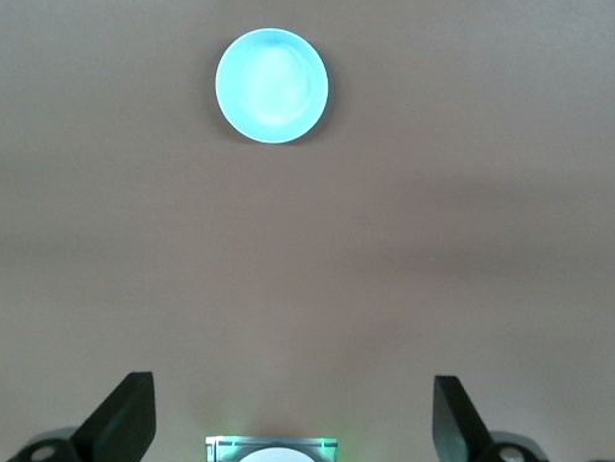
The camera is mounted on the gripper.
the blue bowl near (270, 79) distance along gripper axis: 40.4 cm
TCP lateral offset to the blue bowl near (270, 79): left 5.3 cm
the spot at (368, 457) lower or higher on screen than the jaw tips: lower
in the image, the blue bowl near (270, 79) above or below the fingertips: above
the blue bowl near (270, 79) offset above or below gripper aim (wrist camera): up 16.8 cm
